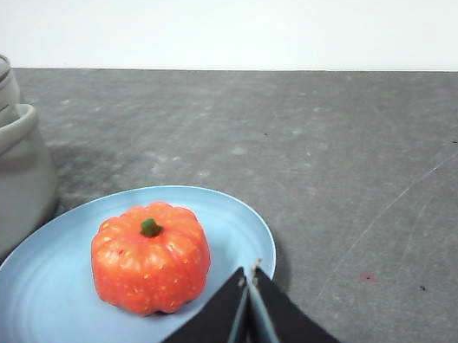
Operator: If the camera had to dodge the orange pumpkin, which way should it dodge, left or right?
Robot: right
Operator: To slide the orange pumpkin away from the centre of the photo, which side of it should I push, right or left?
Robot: right
